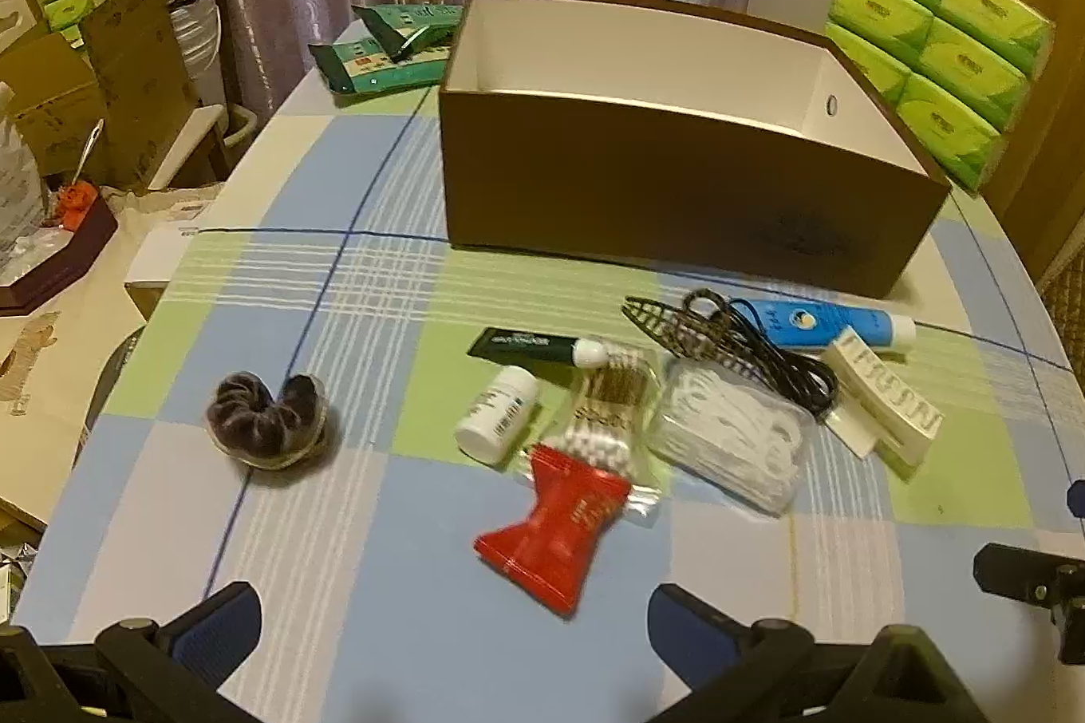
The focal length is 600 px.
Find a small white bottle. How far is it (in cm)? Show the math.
Position in the image: (499, 414)
Opposite edges: (470, 457), (527, 371)
Span in the image = √((527 − 470)² + (457 − 371)²) = 103 px
Actual span ≈ 5.3 cm
Depth = focal length × actual span / span in the image = 600 × 5.3 / 103 = 30.9 cm
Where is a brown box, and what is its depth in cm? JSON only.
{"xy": [605, 125], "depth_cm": 29.3}
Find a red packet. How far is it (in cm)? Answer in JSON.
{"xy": [547, 551], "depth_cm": 25.6}
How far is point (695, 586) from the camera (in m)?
0.27
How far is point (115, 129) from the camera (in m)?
0.87
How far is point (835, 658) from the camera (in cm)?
7.9
